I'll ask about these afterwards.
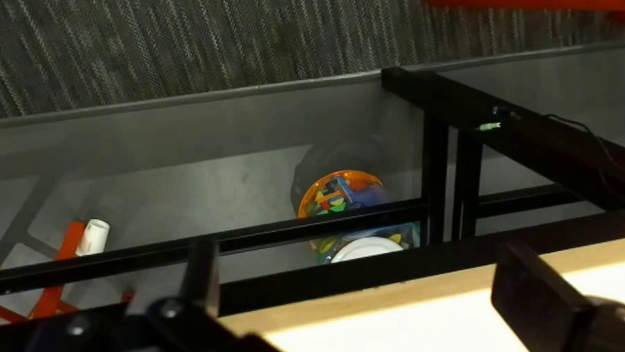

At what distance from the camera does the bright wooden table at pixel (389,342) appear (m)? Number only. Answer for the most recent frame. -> 0.4
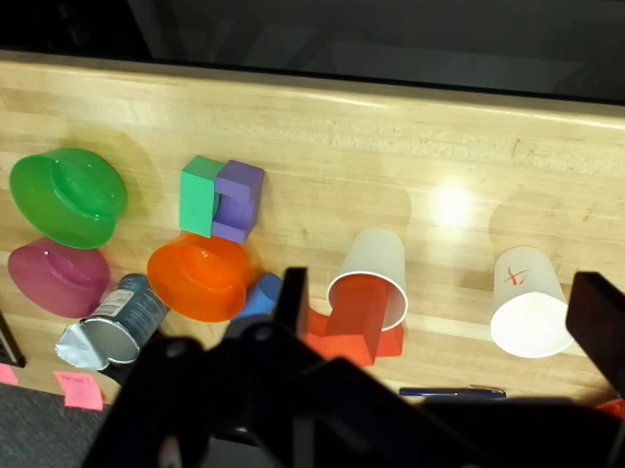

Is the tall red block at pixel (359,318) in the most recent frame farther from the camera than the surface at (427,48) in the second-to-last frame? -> No
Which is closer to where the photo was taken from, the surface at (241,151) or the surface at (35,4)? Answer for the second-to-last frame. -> surface at (35,4)
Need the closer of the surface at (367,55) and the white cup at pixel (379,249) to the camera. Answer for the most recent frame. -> white cup at pixel (379,249)
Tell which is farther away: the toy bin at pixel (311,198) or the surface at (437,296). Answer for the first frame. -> toy bin at pixel (311,198)
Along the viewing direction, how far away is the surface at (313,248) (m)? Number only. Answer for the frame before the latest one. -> 1.4
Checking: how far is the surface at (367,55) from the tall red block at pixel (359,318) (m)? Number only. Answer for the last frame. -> 1.2
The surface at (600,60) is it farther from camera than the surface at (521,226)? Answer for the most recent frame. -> Yes
